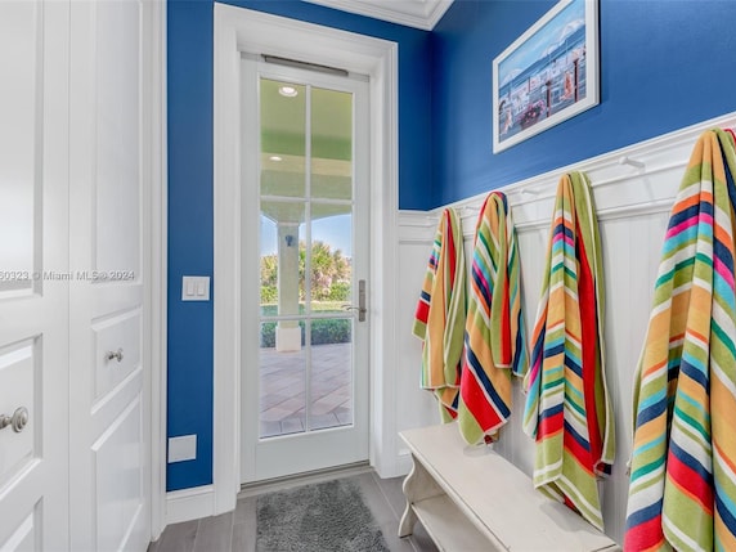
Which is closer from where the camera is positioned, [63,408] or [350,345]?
[63,408]

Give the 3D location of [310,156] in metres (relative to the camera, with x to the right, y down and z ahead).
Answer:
(-0.32, -0.68, 2.06)

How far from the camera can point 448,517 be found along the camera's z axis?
1.44 metres

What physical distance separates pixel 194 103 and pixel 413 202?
1190 millimetres

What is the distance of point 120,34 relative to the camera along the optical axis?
121 centimetres

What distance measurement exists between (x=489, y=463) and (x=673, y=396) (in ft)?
2.38

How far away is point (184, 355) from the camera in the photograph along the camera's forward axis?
1701 millimetres

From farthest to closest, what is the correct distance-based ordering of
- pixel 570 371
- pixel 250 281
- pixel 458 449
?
pixel 250 281
pixel 458 449
pixel 570 371

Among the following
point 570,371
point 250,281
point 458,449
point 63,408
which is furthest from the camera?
point 250,281

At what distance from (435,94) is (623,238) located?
1449 millimetres

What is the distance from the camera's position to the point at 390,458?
2.00 metres

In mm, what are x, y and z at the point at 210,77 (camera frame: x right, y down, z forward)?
(-740, -935, 1730)

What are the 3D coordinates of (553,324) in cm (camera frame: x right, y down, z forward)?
(55, 14, 104)

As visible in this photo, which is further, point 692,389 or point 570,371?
point 570,371

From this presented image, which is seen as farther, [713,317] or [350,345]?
[350,345]

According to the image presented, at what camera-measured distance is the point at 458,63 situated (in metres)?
1.82

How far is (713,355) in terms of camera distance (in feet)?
2.31

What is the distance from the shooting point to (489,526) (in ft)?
3.26

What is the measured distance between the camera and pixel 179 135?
1699 millimetres

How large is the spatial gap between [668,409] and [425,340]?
3.49ft

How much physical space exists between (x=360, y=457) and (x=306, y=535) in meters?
0.63

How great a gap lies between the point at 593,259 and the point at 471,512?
834mm

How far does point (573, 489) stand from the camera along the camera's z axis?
993mm
